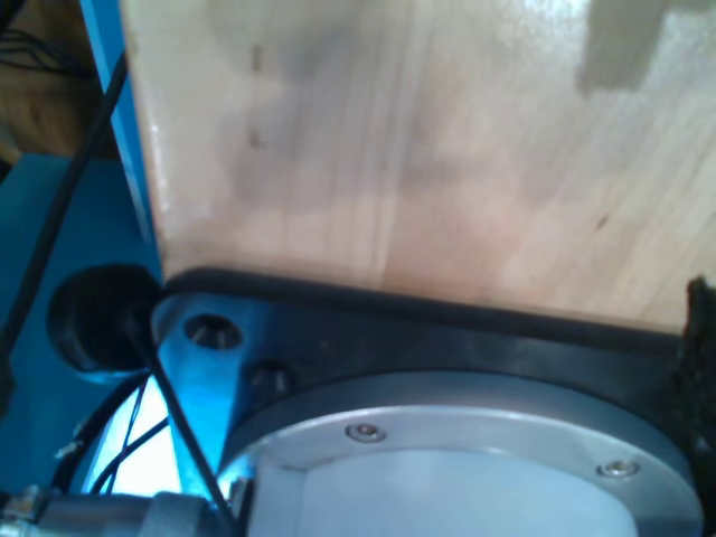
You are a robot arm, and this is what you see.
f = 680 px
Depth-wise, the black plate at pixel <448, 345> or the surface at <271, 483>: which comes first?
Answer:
The black plate at pixel <448, 345>
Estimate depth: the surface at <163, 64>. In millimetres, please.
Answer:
About 95 millimetres
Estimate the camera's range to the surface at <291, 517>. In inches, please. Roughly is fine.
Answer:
About 6 inches
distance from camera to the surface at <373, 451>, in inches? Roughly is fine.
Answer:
About 6 inches
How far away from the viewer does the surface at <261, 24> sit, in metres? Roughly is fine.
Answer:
About 0.09 metres
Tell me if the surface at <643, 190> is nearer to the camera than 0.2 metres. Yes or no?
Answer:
Yes
